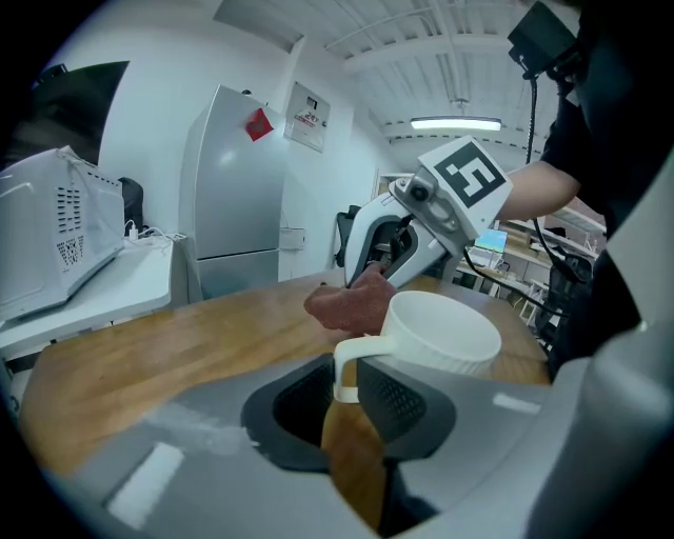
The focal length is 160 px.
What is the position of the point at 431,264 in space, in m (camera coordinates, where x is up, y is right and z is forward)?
(0.007, 0.096, 0.152)

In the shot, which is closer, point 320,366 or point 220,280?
point 320,366

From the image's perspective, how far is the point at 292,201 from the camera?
1.315 m

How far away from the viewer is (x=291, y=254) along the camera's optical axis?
146.1cm

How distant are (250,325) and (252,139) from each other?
0.930 meters

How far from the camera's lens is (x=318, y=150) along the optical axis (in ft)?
4.362

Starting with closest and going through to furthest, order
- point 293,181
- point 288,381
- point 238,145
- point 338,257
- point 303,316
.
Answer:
point 288,381, point 303,316, point 238,145, point 293,181, point 338,257

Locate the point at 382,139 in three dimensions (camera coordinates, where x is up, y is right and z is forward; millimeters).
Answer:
(2300, 764, 2256)

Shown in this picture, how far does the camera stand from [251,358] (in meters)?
0.158

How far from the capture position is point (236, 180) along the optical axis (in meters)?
0.656

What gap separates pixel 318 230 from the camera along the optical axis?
166.5 cm

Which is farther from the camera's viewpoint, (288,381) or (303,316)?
(303,316)

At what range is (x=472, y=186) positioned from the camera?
0.109 m

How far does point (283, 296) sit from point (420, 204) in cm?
28.8

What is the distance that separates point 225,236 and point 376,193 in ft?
7.992

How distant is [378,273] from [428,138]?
374.7 cm

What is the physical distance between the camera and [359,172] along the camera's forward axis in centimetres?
197.5

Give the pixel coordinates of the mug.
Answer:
[443, 331]
